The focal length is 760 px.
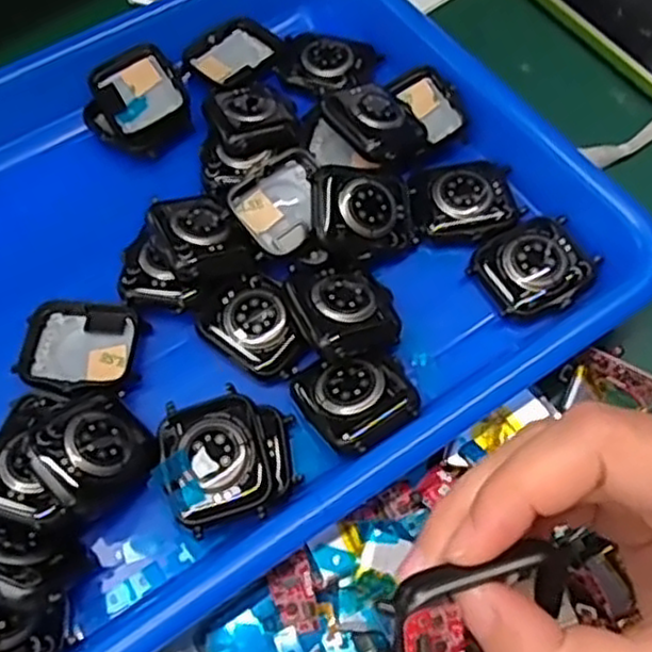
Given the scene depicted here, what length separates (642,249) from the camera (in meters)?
0.29

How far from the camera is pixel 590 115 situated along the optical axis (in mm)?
367

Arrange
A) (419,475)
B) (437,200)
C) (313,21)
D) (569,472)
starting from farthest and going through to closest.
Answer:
(313,21)
(437,200)
(419,475)
(569,472)

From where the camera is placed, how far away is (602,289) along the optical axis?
0.29m

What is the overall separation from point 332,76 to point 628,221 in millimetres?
146

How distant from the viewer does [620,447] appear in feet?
0.55

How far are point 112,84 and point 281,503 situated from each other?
0.20m

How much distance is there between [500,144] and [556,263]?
0.06m

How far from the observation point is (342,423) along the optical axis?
26.6 centimetres

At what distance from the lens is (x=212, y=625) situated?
264mm

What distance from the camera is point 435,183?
1.041ft

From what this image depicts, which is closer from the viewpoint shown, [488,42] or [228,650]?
[228,650]

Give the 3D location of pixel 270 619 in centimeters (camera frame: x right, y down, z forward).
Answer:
(-1.9, 9.8, 26.0)

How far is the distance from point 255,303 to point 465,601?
14.7 centimetres

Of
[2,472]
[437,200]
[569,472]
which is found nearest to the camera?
[569,472]

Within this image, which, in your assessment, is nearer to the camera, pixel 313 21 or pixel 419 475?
pixel 419 475

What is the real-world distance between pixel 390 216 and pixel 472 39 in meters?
0.14

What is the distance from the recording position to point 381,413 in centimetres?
26.4

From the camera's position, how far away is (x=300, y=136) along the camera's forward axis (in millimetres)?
331

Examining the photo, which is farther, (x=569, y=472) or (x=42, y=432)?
(x=42, y=432)

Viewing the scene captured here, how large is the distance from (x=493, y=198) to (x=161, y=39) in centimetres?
19.7

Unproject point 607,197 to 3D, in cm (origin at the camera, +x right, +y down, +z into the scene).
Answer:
(11.0, -5.0, 30.0)

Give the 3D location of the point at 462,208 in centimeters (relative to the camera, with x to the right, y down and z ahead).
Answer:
(5.6, -4.8, 31.2)
